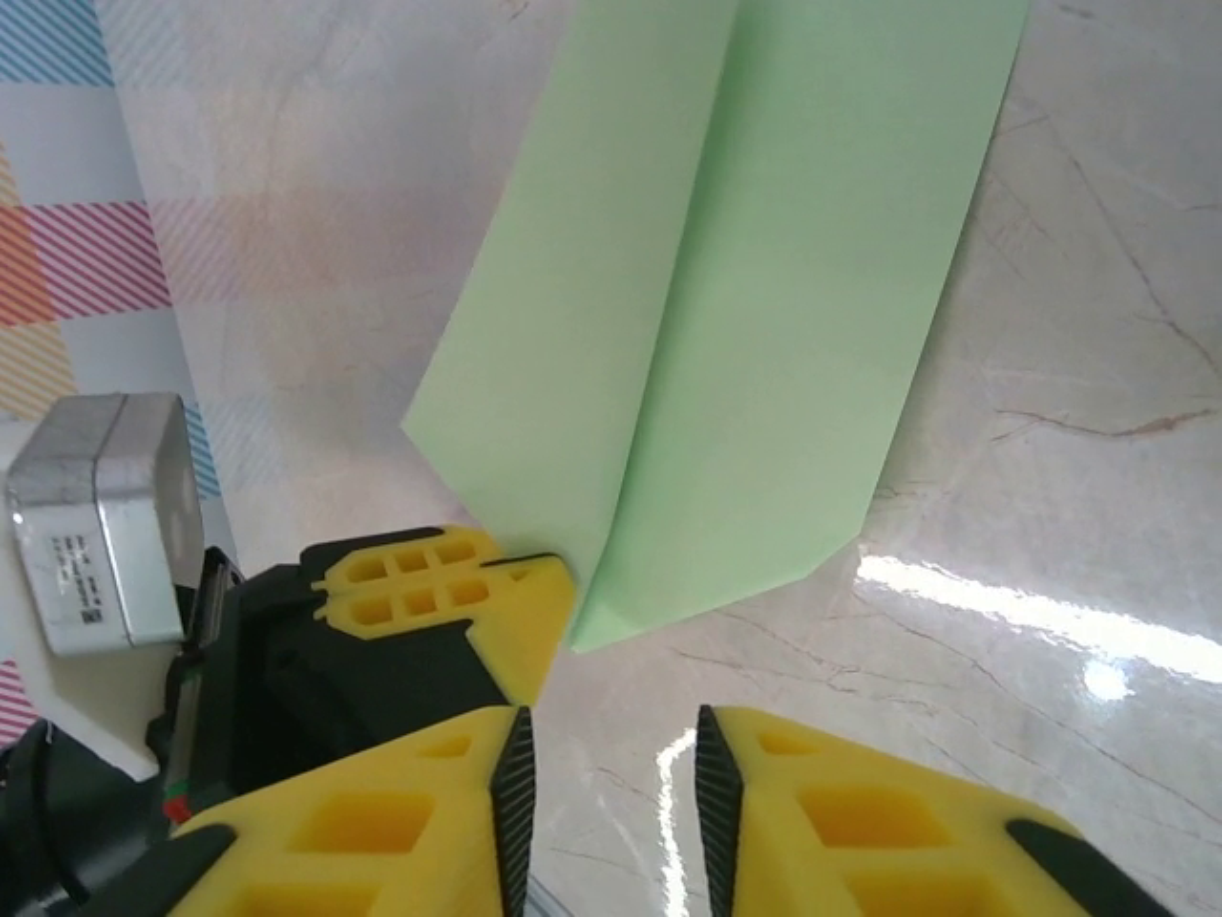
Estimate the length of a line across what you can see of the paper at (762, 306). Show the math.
Actual size ≈ 15.0 cm
Opposite edges: (539, 543), (1018, 37)
Size in pixels = sqrt((1018 - 539)^2 + (543 - 37)^2) = 697 px
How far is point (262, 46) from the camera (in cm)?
32.7
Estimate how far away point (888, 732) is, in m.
0.17
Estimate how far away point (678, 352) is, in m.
0.18
